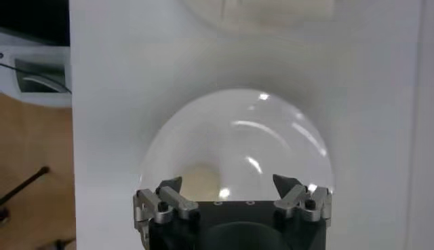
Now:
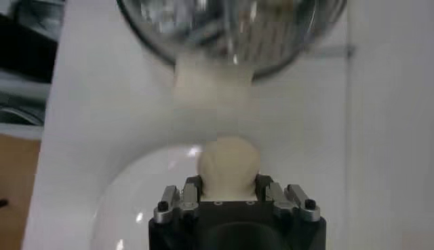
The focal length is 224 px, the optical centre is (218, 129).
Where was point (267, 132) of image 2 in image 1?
[326, 70]
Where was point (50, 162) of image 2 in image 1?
[87, 120]
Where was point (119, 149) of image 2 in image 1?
[158, 101]
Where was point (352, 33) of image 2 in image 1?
out of view
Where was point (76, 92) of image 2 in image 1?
[102, 39]
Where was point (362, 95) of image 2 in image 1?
out of view
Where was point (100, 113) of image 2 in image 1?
[132, 62]
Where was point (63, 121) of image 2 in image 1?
[93, 75]
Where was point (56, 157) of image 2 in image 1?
[92, 115]
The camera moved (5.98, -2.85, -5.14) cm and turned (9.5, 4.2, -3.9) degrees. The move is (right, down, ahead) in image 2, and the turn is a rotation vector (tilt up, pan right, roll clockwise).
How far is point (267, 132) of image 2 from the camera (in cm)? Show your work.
In image 1: (326, 70)
Lens distortion: small
With the camera's turn undone = (326, 70) rotated by (-9.5, -4.2, 3.9) degrees = (306, 116)
Shift in x = 306 - 267 = 39 px
Pixels from centre = 306 - 218 = 88 px
Depth = (focal length * move right - pixels from centre * move ahead) / shift = (224 * 5.98 - 88 * (-5.14)) / 39 = (1339.52 - (-452.32)) / 39 = 1791.84 / 39 = 45.9 cm
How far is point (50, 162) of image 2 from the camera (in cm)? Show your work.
In image 1: (87, 120)
Lens distortion: small
With the camera's turn undone = (87, 120) rotated by (-9.5, -4.2, 3.9) degrees = (63, 148)
Shift in y = 148 - 162 = -14 px
Pixels from centre = 148 - 129 = 19 px
Depth = (focal length * move down - pixels from centre * move ahead) / shift = (224 * (-2.85) - 19 * (-5.14)) / (-14) = (-638.4 - (-97.66)) / (-14) = -540.74 / (-14) = 38.6 cm
